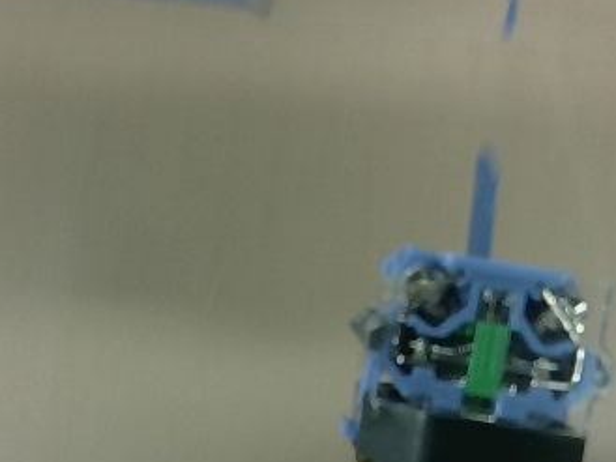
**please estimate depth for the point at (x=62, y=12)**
Approx. 39.3 centimeters.

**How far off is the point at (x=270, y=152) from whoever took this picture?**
Approx. 37.8 centimeters.

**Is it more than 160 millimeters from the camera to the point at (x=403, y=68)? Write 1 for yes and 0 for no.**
1

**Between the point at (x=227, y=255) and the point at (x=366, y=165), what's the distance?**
Approx. 7.1 centimeters.

